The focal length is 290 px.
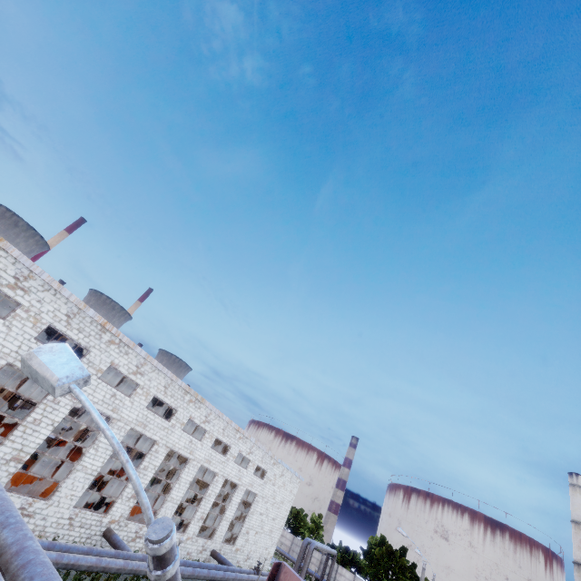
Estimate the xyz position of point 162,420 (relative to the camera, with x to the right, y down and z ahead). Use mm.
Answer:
(-10092, 10307, 22984)

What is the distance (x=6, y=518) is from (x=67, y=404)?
48.3 feet

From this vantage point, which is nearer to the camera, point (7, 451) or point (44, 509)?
point (7, 451)

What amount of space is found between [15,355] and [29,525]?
988 cm

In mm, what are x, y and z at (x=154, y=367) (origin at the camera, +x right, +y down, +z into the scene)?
(-10293, 5818, 22031)

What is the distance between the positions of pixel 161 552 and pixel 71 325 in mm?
18941

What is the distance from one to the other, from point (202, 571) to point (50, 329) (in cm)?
2742

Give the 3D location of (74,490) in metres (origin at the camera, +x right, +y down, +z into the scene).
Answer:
(-13.49, 12.52, 18.17)

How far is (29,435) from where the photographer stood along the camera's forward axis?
634 inches

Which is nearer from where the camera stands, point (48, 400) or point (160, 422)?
point (48, 400)

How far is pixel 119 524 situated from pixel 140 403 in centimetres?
848

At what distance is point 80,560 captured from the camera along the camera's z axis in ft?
48.2

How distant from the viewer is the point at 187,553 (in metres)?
26.1

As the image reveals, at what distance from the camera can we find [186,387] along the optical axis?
2431 cm

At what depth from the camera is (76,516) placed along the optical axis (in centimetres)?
1838

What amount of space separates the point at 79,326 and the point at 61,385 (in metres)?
17.7

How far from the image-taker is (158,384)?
73.5ft

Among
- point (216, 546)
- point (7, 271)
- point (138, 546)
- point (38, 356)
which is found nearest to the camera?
point (38, 356)

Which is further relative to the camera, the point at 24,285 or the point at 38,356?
the point at 24,285

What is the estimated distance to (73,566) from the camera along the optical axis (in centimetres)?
1441

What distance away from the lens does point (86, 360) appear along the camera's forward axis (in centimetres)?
1816

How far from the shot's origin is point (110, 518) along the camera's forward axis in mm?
20141

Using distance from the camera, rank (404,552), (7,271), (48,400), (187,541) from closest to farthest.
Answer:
(7,271), (48,400), (187,541), (404,552)
